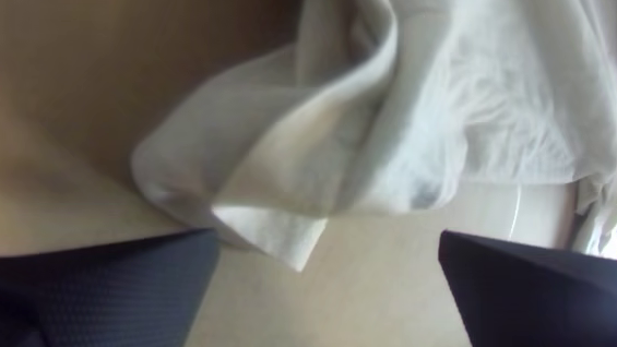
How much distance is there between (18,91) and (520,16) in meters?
0.237

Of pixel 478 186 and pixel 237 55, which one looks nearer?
pixel 237 55

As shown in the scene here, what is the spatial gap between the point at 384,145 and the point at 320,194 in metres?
0.017

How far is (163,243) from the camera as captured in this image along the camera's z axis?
0.078 metres

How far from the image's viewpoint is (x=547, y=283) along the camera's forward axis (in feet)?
0.194

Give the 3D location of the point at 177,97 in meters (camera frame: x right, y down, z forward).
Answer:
(-0.043, -0.024, 0.116)

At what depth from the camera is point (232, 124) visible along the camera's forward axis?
83 millimetres

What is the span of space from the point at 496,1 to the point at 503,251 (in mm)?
149

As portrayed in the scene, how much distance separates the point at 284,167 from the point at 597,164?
0.279 meters

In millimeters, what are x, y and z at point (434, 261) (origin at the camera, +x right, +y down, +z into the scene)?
(71, 51, 202)

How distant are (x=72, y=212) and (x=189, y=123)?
0.199 feet

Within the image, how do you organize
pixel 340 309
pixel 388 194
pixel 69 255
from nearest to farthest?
pixel 69 255 → pixel 388 194 → pixel 340 309

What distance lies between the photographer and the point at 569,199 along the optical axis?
0.274m

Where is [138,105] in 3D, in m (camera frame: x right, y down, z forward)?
(-0.055, -0.021, 0.111)

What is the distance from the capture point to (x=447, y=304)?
0.740 ft

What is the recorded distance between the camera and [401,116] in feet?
0.251

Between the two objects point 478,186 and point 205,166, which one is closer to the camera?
point 205,166

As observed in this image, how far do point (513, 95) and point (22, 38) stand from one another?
0.224 m

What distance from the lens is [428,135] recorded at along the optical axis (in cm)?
8.7

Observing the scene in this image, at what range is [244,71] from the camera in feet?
0.314

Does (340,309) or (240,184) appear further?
(340,309)

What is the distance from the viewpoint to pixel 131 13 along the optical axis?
0.329ft

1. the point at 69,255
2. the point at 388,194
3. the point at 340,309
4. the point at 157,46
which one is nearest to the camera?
the point at 69,255
